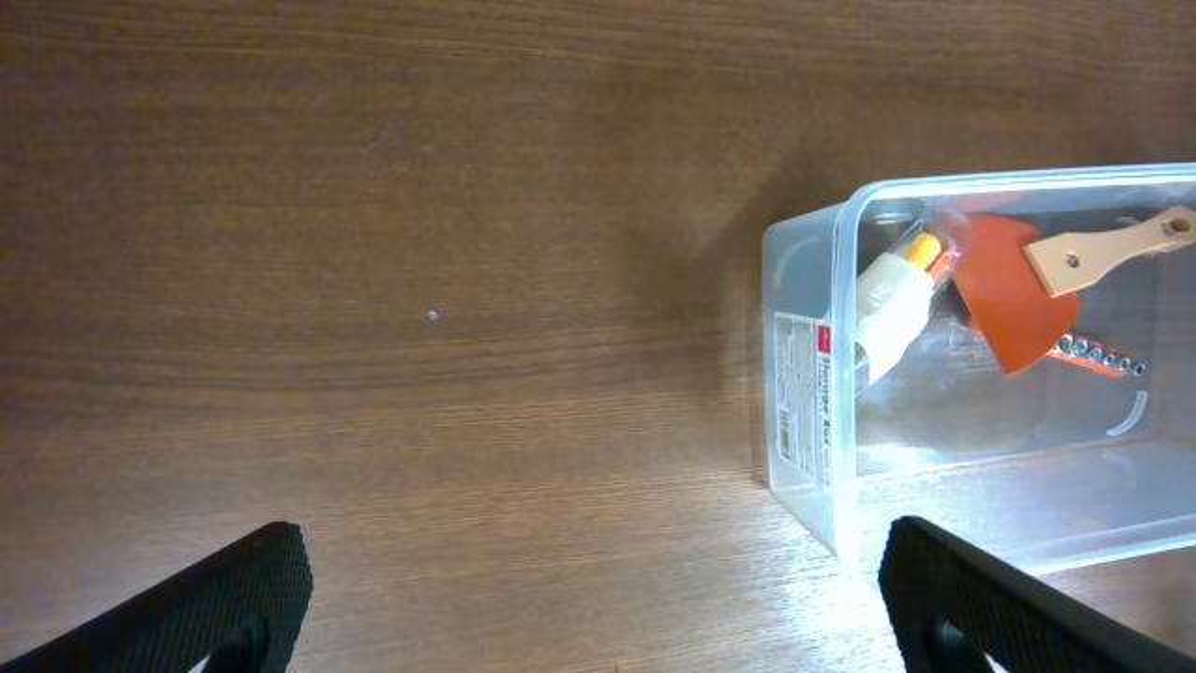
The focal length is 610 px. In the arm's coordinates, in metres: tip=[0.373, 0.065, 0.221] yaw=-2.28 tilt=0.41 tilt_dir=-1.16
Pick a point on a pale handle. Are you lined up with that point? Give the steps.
Pale handle: at (1073, 258)
Spot straight below the gripper: (516, 362)
Error right in the picture ≈ 0.327 m
Error up in the picture ≈ 0.059 m
Picture right, in the arm's axes = (cos(yaw), sin(yaw)) = (cos(-2.28), sin(-2.28)) = (-0.651, -0.759)
Picture up, in the arm's axes = (-sin(yaw), cos(yaw)) = (0.759, -0.651)
Move = error right × picture right + error up × picture up = 0.327 × (-0.651, -0.759) + 0.059 × (0.759, -0.651) = (-0.168, -0.287) m
New position = tip + move = (0.373, 0.065) + (-0.168, -0.287) = (0.205, -0.222) m
Length of the move = √((-0.168)² + (-0.287)²) = 0.333 m
Lined up (within 0.02 m)? 0.333 ≥ 0.02, so no
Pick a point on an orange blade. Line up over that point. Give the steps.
Orange blade: at (1023, 318)
Spot straight below the gripper: (516, 362)
Error right in the picture ≈ 0.286 m
Error up in the picture ≈ 0.024 m
Picture right, in the arm's axes = (cos(yaw), sin(yaw)) = (cos(-2.28), sin(-2.28)) = (-0.651, -0.759)
Picture up, in the arm's axes = (-sin(yaw), cos(yaw)) = (0.759, -0.651)
Move = error right × picture right + error up × picture up = 0.286 × (-0.651, -0.759) + 0.024 × (0.759, -0.651) = (-0.168, -0.233) m
New position = tip + move = (0.373, 0.065) + (-0.168, -0.233) = (0.205, -0.168) m
Length of the move = √((-0.168)² + (-0.233)²) = 0.287 m
Already lined up (within 0.02 m)? 0.287 ≥ 0.02, so no
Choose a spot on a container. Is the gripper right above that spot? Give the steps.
Container: at (1039, 458)
Spot straight below the gripper: (516, 362)
Error right in the picture ≈ 0.346 m
Error up in the picture ≈ -0.072 m
Picture right, in the arm's axes = (cos(yaw), sin(yaw)) = (cos(-2.28), sin(-2.28)) = (-0.651, -0.759)
Picture up, in the arm's axes = (-sin(yaw), cos(yaw)) = (0.759, -0.651)
Move = error right × picture right + error up × picture up = 0.346 × (-0.651, -0.759) + (-0.072) × (0.759, -0.651) = (-0.280, -0.216) m
New position = tip + move = (0.373, 0.065) + (-0.280, -0.216) = (0.093, -0.151) m
Length of the move = √((-0.280)² + (-0.216)²) = 0.354 m
Lined up (within 0.02 m)? 0.354 ≥ 0.02, so no
